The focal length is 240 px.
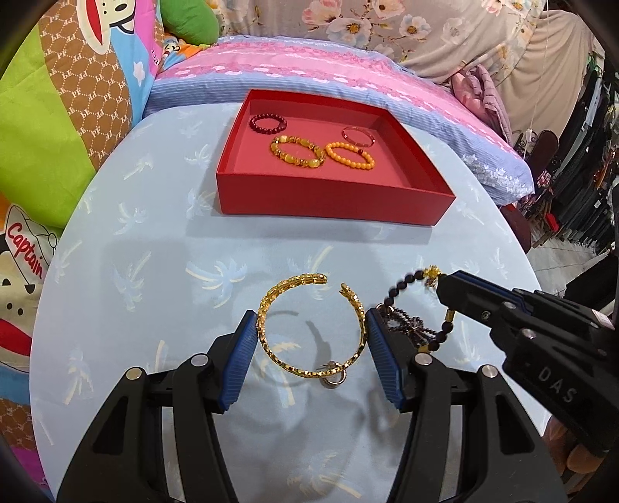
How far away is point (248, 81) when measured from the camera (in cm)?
38.9

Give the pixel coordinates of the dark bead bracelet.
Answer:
(406, 305)

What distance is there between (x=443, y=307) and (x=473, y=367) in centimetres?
7.2

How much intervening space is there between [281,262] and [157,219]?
0.133 metres

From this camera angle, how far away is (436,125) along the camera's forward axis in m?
0.485

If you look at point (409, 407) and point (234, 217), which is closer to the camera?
point (409, 407)

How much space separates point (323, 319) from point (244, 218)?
11.8 cm

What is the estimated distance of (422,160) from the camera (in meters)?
0.274

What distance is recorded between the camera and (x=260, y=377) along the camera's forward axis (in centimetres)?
14.5

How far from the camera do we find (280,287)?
0.133 metres

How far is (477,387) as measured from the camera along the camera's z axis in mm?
55

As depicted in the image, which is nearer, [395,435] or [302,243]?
[395,435]

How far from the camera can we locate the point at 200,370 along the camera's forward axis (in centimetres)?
6.8

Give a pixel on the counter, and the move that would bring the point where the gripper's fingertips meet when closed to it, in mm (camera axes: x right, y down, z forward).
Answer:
(154, 271), offset (-132, -18, 41)

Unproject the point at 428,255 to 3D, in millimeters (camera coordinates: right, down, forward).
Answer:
(128, 4, 235)

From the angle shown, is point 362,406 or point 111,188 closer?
point 362,406

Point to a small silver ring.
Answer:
(333,378)

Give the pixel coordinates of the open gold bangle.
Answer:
[309, 329]

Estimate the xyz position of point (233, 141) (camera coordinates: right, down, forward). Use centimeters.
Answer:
(-8.5, -12.3, 23.8)

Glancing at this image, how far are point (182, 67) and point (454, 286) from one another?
0.710 meters

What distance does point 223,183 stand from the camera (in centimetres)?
18.5
